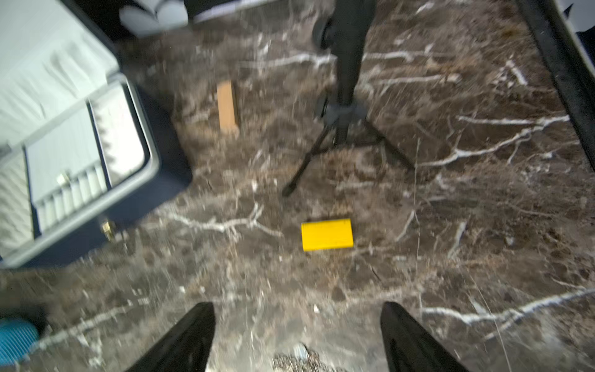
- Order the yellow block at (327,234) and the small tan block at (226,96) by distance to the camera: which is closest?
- The yellow block
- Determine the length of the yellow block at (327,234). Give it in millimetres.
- About 58 mm
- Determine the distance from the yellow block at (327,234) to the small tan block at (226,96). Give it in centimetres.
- About 24.4 cm
